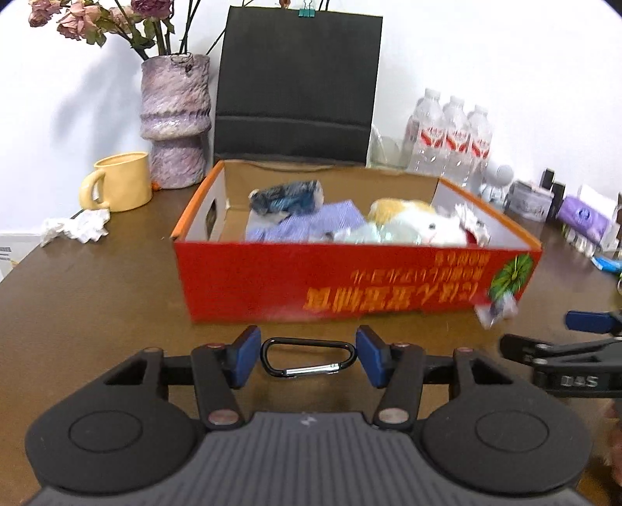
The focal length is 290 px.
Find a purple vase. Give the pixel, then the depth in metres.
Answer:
[175,121], 0.395 metres

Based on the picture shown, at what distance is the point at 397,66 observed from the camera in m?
0.468

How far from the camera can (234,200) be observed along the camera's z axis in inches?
15.05

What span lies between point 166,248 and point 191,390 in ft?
0.625

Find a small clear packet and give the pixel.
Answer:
(495,310)

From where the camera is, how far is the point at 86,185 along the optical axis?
30.5 cm

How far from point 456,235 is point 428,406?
15.3 centimetres

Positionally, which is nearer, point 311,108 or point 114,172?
point 114,172

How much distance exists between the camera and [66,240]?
289 millimetres

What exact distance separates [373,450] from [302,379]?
0.131 metres

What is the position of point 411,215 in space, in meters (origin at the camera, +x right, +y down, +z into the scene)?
(0.098, -0.044, 0.264)

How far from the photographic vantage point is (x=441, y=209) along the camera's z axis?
15.86 inches

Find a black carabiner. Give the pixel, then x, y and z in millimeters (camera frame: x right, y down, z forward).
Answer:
(310,358), at (1, 66, 189)

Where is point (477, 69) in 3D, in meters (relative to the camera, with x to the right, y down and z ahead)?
(0.373, -0.422, 0.458)

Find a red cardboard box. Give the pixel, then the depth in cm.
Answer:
[350, 280], 19.7 cm

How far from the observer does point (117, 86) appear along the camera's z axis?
438 mm

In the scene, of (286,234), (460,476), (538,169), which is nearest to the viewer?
(460,476)

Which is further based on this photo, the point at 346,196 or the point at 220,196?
the point at 346,196

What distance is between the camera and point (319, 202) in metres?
0.259

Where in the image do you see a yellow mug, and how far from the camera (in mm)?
(119, 181), 348 mm

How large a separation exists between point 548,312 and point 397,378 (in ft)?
0.995

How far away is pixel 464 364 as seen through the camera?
8.1 cm
